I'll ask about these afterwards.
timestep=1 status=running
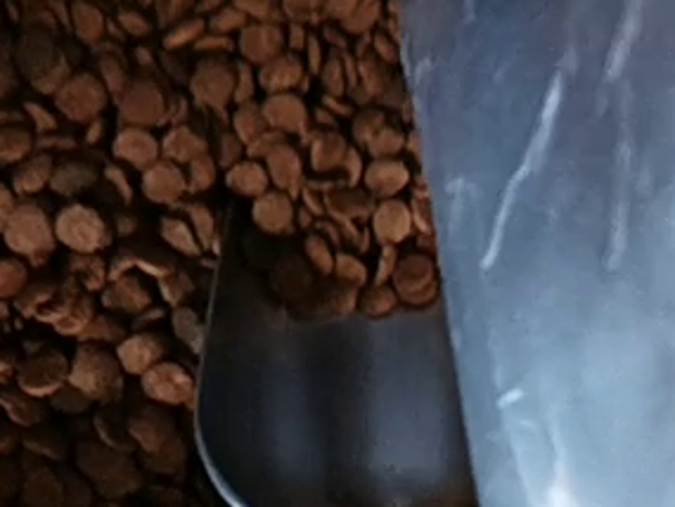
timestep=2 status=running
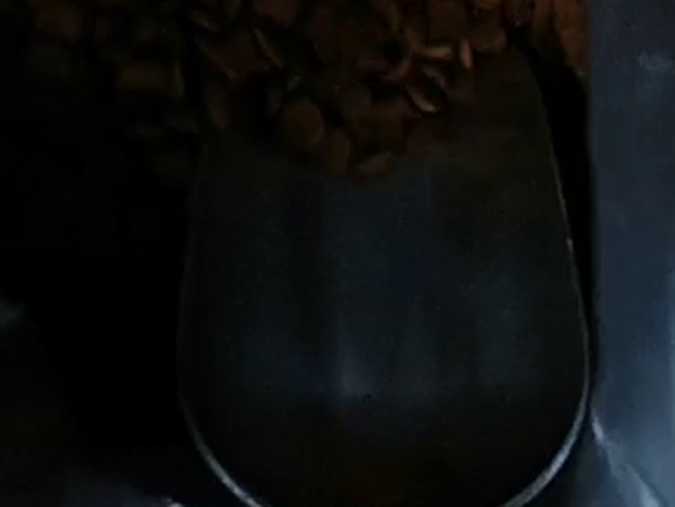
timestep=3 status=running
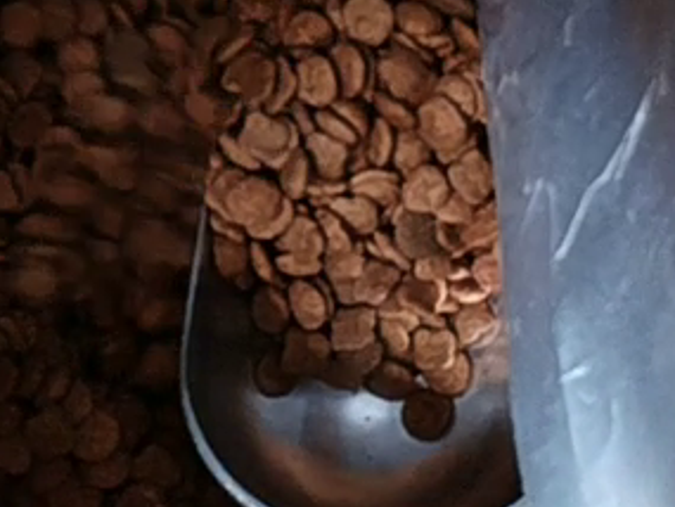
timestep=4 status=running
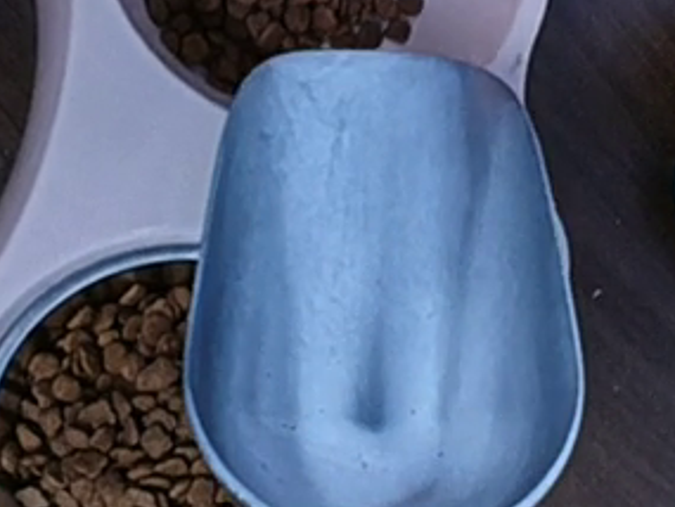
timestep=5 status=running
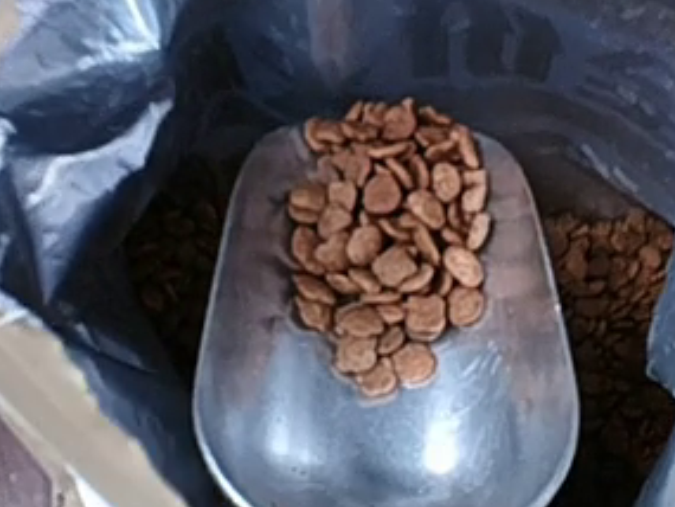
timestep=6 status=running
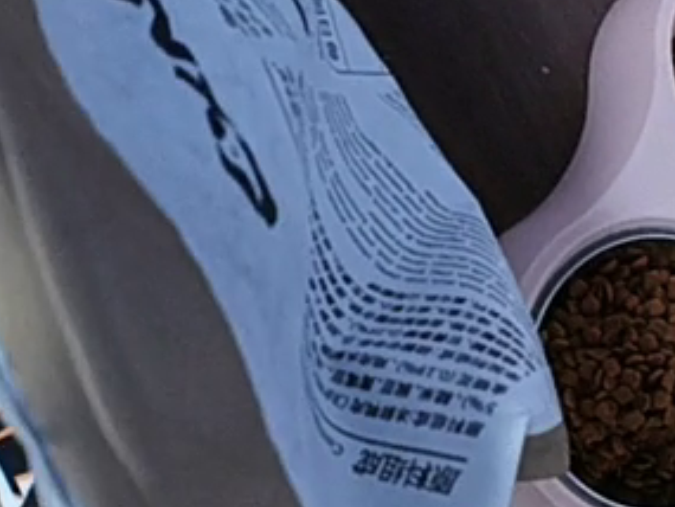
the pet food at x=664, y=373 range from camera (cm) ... 29.3
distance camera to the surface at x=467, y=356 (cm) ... 13.7
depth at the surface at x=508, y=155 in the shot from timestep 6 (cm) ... 35.8
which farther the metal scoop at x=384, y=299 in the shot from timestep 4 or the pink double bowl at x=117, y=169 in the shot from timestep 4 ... pink double bowl
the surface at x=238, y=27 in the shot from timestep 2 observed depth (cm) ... 12.6
